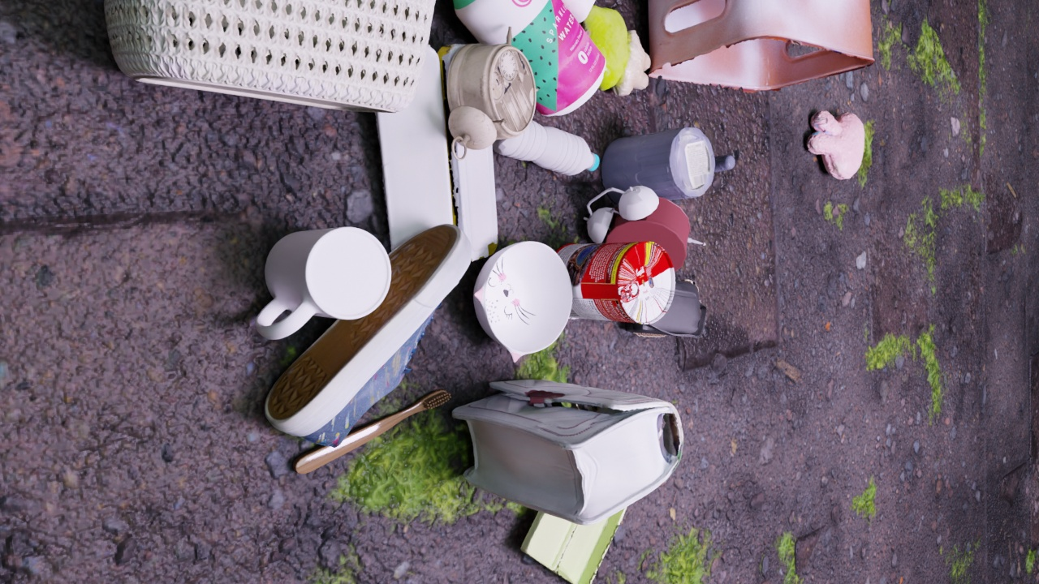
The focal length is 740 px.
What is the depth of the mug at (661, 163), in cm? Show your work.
Edges: (601, 175), (737, 155)
Physical size ≈ 16.2 cm
Size in pixels = √((737 − 601)² + (175 − 155)²) = 137 px
Depth = focal length × physical size / size in pixels = 740 × 16.2 / 137 = 87.5 cm
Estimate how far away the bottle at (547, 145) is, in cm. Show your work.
Edges: (501, 140), (595, 169)
Physical size ≈ 10.5 cm
Size in pixels = √((595 − 501)² + (169 − 140)²) = 98 px
Depth = focal length × physical size / size in pixels = 740 × 10.5 / 98 = 79.3 cm
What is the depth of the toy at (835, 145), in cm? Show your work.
Edges: (843, 113), (843, 180)
Physical size ≈ 10.3 cm
Size in pixels = 180 − 113 = 67 px
Depth = focal length × physical size / size in pixels = 740 × 10.3 / 67 = 113.8 cm
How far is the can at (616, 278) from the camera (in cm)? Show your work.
Edges: (571, 282), (675, 282)
Physical size ≈ 11.4 cm
Size in pixels = 675 − 571 = 104 px
Depth = focal length × physical size / size in pixels = 740 × 11.4 / 104 = 81.1 cm
